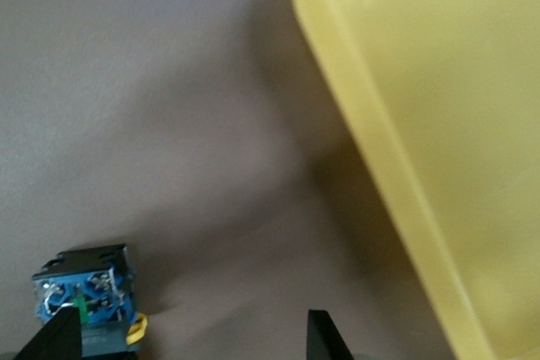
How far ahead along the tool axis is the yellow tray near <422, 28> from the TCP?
That'd be 1.6 centimetres.

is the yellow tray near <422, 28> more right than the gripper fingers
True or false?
true

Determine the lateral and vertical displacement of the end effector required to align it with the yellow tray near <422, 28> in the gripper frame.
You'd move 9.7 centimetres right and 12.5 centimetres up.

